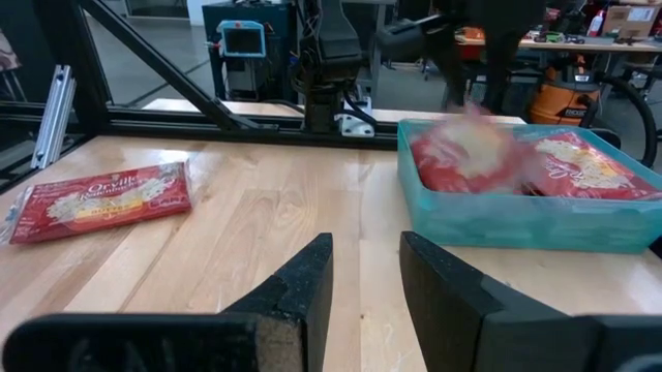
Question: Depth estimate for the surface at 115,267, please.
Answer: 297 mm

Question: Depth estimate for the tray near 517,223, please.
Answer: 314 mm

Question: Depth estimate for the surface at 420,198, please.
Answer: 316 mm

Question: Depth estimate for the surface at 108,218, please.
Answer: 340 mm

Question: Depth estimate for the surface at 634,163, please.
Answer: 347 mm

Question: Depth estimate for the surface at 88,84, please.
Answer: 487 mm

